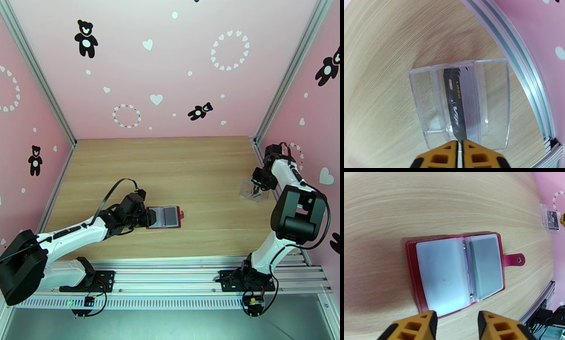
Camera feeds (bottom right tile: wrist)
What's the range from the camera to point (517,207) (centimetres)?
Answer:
About 24.3 centimetres
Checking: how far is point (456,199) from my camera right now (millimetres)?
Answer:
About 159 millimetres
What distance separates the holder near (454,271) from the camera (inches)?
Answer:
About 5.8 inches
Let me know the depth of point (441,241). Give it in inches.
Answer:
About 5.5 inches
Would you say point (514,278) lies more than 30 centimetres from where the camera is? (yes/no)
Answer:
No
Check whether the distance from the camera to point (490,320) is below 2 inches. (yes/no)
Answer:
No
